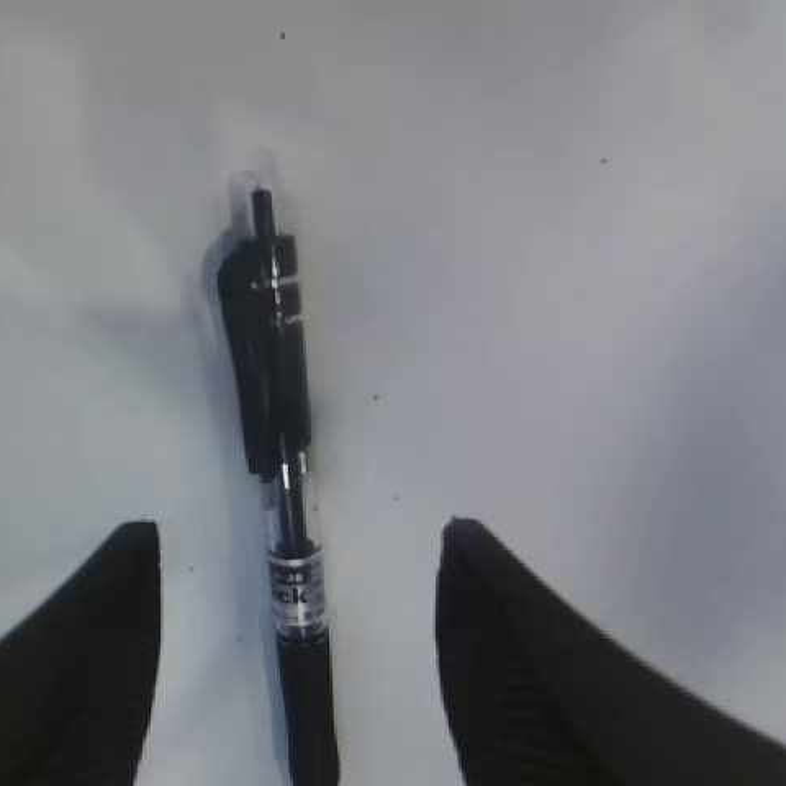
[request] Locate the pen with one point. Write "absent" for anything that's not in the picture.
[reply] 280,493
